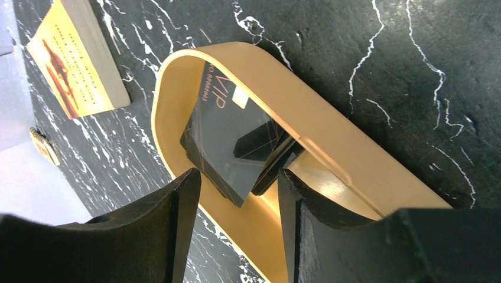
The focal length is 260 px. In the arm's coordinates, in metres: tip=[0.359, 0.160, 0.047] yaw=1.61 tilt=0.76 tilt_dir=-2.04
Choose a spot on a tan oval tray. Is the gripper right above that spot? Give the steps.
Tan oval tray: at (373, 174)
Spot straight below the gripper: (242, 170)
Offset right in the picture ≈ 0.068 m
Offset up in the picture ≈ 0.030 m
Picture right, in the arm's axes = (cos(yaw), sin(yaw)) = (cos(1.61), sin(1.61)) = (-0.039, 0.999)
Picture up, in the arm's axes = (-sin(yaw), cos(yaw)) = (-0.999, -0.039)
Move = offset right · picture right + offset up · picture up = 0.068 · (-0.039, 0.999) + 0.030 · (-0.999, -0.039) = (-0.033, 0.067) m
Goal = tip + move = (0.359, 0.160) + (-0.033, 0.067) = (0.326, 0.227) m
Length of the move = √((-0.033)² + 0.067²) = 0.075 m
Lined up (within 0.02 m)? 0.075 ≥ 0.02, so no
